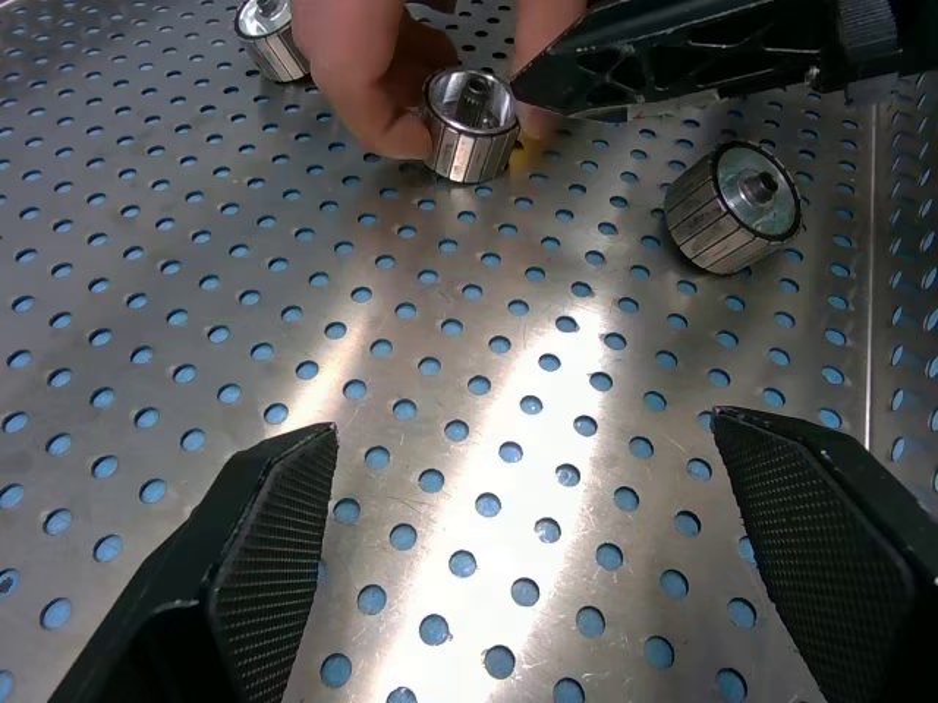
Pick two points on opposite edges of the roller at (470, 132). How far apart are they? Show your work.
Physical size ≈ 3.9 cm
Endpoints: (466, 70), (475, 184)
Size in the image = √((475 - 466)² + (184 - 70)²) = 114 px
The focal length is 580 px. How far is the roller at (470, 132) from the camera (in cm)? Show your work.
Depth = focal length × physical size / size in the image = 580 × 3.9 / 114 = 19.8 cm
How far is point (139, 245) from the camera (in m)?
0.20
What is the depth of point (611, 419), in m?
0.16
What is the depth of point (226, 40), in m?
0.28
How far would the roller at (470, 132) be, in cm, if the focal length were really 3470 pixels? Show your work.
Depth = focal length × physical size / size in the image = 3470 × 3.9 / 114 = 118.7 cm
